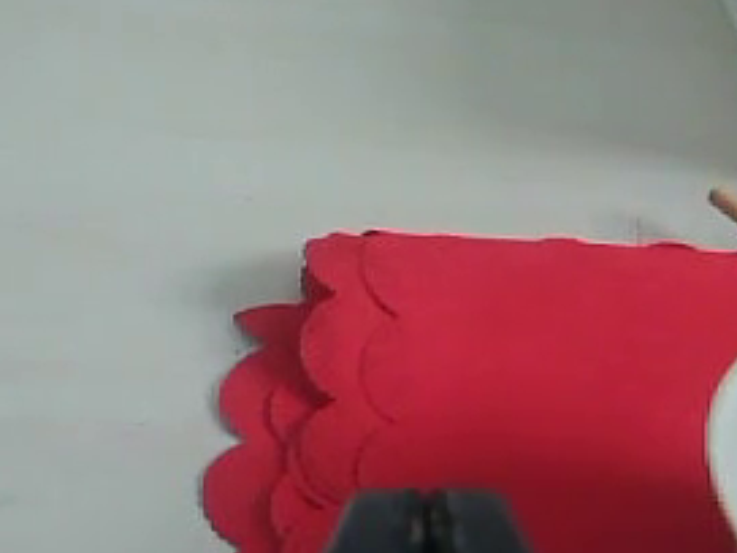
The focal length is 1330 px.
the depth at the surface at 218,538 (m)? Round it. 0.34 meters
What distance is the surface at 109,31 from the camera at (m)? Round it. 0.54 meters
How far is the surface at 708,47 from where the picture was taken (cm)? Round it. 58 centimeters
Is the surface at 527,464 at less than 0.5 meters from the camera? yes
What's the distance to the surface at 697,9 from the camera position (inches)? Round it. 24 inches
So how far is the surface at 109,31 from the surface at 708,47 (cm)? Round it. 26 centimeters
